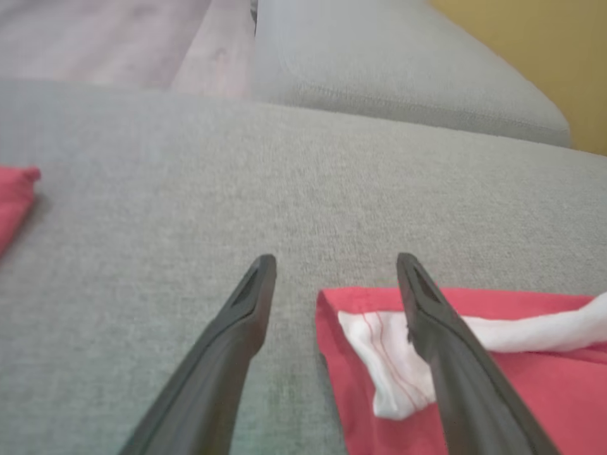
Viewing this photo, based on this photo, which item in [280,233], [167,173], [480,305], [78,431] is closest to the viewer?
[78,431]

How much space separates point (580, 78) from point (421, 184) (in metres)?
0.623

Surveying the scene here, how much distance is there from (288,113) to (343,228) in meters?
0.139

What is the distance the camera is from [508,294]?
0.133 metres

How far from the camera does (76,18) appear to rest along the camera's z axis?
132.4cm

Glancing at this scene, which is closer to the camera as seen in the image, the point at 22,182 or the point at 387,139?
the point at 22,182

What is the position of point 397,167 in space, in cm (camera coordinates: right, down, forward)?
(6.8, -4.4, 21.9)

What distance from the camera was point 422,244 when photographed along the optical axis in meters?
0.163

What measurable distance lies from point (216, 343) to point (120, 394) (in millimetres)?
58

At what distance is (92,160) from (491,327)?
0.215m

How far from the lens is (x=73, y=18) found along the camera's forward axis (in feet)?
4.293

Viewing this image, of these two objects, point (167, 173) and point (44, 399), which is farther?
point (167, 173)

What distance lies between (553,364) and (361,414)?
0.075 m

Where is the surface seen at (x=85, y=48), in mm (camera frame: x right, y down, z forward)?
(-750, -616, 1130)

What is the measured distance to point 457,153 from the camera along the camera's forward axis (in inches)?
10.01

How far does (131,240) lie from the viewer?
0.144 m

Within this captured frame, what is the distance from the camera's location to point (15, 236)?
0.139m

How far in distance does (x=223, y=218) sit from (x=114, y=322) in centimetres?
6.5

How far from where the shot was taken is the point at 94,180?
17.0 cm

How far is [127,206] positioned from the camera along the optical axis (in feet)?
0.521

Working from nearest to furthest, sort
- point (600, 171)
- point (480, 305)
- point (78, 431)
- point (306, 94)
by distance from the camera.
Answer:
1. point (78, 431)
2. point (480, 305)
3. point (600, 171)
4. point (306, 94)

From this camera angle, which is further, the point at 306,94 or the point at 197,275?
the point at 306,94

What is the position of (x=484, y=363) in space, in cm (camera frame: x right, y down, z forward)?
(3.8, 2.9, 6.0)
